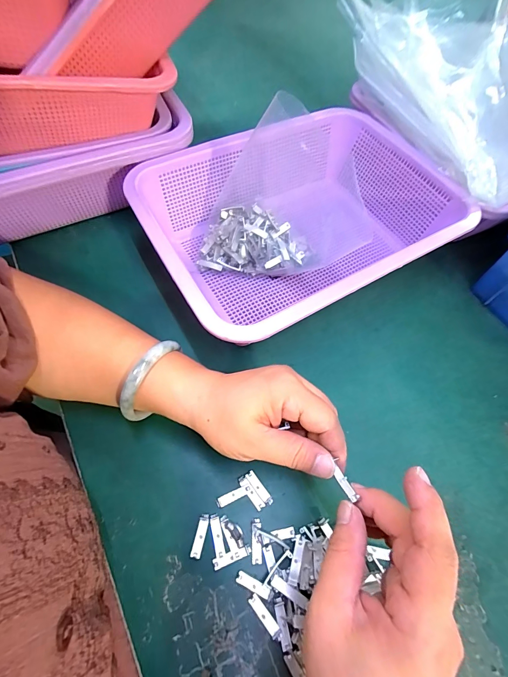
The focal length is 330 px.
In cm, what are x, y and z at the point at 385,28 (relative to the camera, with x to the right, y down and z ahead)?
(16.5, -38.8, 40.8)

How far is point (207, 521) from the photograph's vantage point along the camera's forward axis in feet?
0.82

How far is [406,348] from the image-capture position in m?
0.34

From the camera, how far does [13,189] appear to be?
29.1 centimetres

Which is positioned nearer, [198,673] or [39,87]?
[198,673]

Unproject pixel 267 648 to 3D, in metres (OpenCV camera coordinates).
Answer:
(0.009, 0.209, 0.220)

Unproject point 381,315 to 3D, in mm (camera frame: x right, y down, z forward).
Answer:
(139, -26, 357)

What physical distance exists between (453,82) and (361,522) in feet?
1.75

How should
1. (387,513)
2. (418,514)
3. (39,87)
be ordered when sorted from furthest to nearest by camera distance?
(39,87) → (387,513) → (418,514)

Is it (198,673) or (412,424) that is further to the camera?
(412,424)

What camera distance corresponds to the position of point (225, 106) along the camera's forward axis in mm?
550

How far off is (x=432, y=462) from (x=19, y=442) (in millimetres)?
310

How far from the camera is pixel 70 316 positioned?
24.9 centimetres

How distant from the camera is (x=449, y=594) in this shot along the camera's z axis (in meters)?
0.14

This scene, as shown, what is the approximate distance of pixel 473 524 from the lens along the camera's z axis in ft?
0.87

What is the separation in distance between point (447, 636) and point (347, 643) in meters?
0.04

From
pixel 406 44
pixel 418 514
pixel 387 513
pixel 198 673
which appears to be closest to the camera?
pixel 418 514

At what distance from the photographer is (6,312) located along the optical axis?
0.726 ft

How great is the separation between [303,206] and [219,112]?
0.821ft

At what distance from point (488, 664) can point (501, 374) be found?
23.3 cm

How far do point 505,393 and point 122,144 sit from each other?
449 millimetres

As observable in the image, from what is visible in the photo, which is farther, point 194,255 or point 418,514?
point 194,255

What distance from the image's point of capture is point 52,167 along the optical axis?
0.984ft
